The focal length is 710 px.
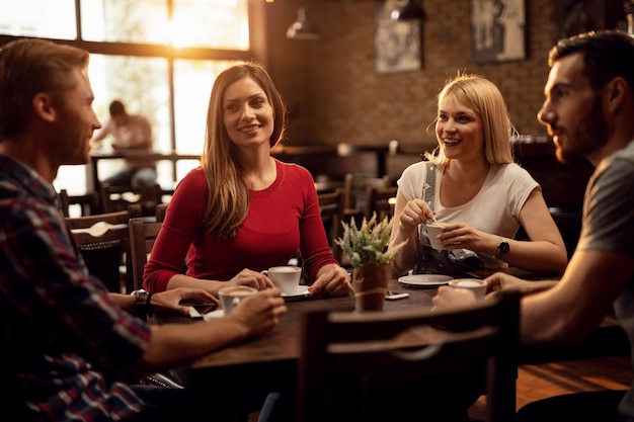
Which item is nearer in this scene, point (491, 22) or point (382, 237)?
point (382, 237)

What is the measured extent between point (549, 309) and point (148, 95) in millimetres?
8296

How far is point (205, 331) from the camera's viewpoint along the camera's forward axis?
53.1 inches

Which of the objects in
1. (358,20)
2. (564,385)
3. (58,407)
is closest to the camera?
(58,407)

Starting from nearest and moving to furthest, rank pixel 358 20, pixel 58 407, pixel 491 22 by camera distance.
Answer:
pixel 58 407
pixel 491 22
pixel 358 20

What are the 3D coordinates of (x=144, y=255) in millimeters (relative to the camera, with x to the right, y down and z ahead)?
(-544, 141, 2229)

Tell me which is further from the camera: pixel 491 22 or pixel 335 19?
pixel 335 19

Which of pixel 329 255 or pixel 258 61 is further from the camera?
pixel 258 61

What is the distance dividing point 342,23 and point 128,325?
29.7 ft

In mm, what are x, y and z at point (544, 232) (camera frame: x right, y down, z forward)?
(721, 67, 2240)

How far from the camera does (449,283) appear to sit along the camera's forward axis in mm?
1761

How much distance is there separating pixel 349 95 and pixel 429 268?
7877 millimetres

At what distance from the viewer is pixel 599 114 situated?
1470 millimetres

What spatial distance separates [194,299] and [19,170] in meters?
0.60

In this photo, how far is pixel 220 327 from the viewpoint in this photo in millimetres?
1380

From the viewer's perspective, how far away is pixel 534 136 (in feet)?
24.2

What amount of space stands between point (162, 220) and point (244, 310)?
1327 mm

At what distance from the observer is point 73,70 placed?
138 centimetres

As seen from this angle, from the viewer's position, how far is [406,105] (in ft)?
29.3

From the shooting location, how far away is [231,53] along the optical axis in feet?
31.6

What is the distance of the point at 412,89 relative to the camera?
884cm

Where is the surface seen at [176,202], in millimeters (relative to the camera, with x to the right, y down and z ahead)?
(-421, -24, 2123)

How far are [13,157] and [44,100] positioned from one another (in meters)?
0.13
